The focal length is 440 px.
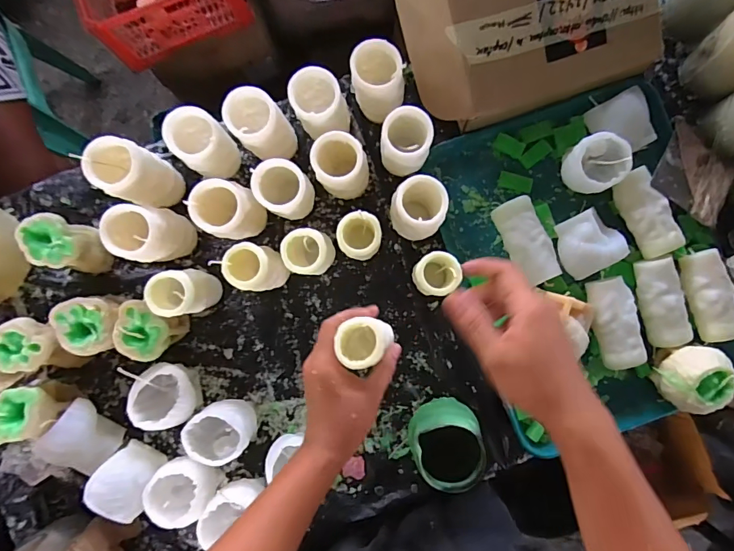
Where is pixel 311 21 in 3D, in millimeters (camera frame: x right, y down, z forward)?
(-145, -689, 1208)

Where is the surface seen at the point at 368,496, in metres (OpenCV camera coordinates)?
(0.004, 0.293, 0.580)

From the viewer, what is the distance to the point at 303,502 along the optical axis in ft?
1.302

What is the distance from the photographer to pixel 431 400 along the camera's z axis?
0.582 meters

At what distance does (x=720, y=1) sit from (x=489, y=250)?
0.410 metres

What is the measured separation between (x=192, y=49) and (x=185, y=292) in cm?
85.6

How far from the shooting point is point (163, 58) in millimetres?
1081

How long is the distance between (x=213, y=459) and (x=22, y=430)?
0.208 meters

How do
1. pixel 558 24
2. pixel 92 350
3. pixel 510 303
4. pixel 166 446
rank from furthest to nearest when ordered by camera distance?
pixel 166 446 → pixel 92 350 → pixel 558 24 → pixel 510 303

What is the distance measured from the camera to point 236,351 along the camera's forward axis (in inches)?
23.90

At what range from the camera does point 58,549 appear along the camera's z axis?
0.547 meters

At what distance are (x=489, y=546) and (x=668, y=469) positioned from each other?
1.015m

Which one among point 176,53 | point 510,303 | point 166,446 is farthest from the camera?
point 176,53

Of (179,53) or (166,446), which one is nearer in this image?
(166,446)

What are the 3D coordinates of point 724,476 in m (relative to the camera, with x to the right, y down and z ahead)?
(1.023, 0.578, 1.146)

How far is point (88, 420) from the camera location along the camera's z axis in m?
0.558

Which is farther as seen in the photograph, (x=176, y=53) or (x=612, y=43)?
(x=176, y=53)

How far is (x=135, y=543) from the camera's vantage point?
0.594 meters

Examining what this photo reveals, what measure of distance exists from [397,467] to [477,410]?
0.132 metres

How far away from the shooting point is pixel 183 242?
0.588m

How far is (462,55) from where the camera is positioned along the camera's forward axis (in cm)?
50.1

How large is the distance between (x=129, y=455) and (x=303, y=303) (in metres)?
0.269

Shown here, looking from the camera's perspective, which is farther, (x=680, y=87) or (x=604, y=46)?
(x=680, y=87)
